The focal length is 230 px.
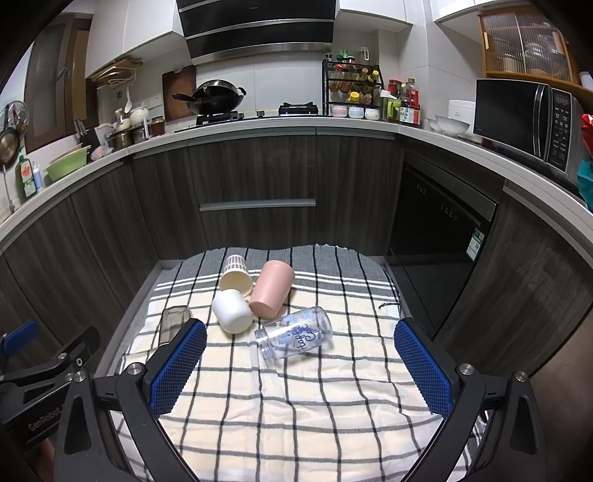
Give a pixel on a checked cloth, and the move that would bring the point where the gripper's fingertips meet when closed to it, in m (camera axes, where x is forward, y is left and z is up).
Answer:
(297, 400), offset (0.174, 0.007, -0.191)

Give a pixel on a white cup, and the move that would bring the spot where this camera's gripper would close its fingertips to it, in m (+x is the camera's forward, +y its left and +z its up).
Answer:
(232,310), offset (0.259, 0.124, -0.065)

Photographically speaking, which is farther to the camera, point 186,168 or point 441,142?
point 186,168

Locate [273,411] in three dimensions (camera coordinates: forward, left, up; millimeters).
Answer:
(287, 41, -238)

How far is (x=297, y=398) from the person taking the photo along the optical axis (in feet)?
1.008

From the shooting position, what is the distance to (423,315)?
0.798m

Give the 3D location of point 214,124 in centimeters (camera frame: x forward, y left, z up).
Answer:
(88.5, 40.2, 60.4)

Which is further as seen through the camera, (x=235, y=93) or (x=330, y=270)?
(x=235, y=93)

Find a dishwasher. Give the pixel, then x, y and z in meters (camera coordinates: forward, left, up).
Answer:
[437, 219], at (0.688, -0.476, 0.122)

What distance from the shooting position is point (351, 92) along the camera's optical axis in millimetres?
1093

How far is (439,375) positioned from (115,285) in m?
1.241

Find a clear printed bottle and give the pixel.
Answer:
(297, 333)

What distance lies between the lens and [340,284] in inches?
20.67

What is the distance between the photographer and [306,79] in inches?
45.39

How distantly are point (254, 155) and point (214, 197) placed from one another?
290 mm

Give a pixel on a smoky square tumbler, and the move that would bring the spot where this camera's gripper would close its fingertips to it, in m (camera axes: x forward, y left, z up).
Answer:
(171, 322), offset (0.240, 0.245, -0.091)

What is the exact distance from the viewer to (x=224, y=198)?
3.464 feet

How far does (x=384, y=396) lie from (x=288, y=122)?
96.4cm

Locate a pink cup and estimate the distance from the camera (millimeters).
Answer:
(271, 283), 446 millimeters

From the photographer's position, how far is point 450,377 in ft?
0.202

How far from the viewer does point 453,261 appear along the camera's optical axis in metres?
0.606

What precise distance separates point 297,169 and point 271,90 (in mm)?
736
